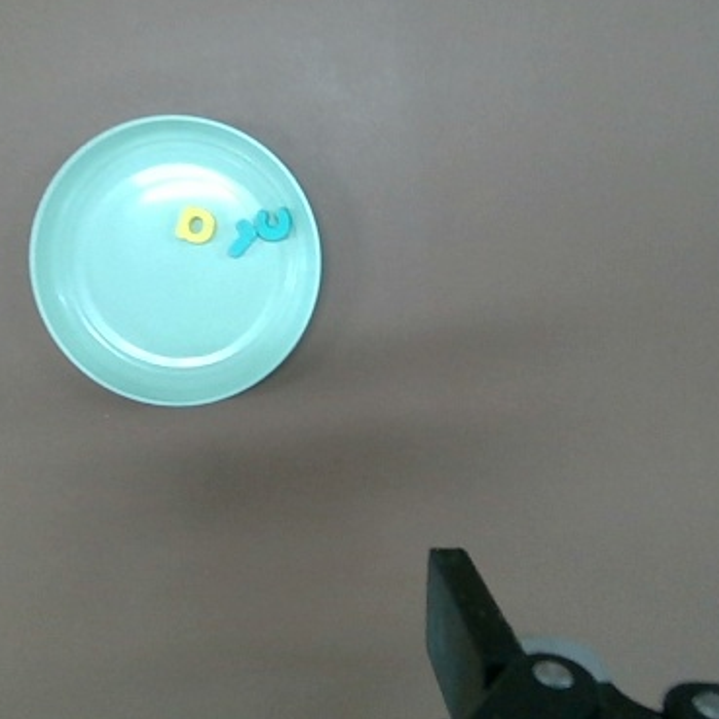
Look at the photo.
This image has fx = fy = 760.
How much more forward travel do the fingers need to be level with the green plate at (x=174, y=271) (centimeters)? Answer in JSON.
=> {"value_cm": 37.1}
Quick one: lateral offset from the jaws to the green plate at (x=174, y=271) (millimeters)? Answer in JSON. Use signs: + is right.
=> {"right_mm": -47}
